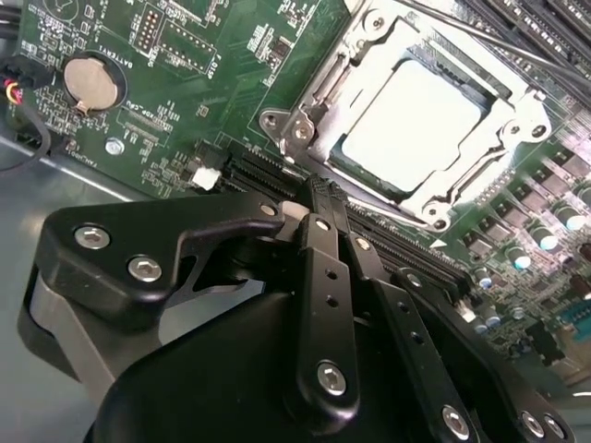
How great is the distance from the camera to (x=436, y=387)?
7.1cm

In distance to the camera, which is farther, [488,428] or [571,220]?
[571,220]

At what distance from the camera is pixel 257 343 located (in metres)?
0.071

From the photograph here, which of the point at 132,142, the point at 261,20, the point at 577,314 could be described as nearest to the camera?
the point at 261,20

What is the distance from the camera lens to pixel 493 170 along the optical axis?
0.157m

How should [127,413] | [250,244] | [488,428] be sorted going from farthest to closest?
[250,244] > [488,428] > [127,413]

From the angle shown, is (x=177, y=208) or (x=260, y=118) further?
(x=260, y=118)

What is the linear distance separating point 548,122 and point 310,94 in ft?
0.314

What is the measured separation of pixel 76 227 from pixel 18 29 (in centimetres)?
11.3

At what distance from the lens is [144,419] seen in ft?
0.165

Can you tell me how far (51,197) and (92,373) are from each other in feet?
0.359

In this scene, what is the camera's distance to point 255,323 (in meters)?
0.075

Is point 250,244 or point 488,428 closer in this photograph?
point 488,428

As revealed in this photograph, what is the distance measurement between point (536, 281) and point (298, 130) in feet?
0.504

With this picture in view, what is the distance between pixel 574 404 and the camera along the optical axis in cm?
18.3

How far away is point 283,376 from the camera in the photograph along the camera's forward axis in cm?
6.6

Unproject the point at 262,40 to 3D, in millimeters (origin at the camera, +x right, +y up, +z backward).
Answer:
(-11, 66, -133)

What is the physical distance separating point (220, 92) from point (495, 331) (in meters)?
0.206

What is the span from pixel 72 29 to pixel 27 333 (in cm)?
11.2

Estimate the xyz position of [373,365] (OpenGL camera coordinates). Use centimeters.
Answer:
(1.7, -3.2, -7.9)

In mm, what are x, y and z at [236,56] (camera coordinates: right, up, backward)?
(-21, 61, -136)

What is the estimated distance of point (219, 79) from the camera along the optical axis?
0.464ft

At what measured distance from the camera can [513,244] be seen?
181mm
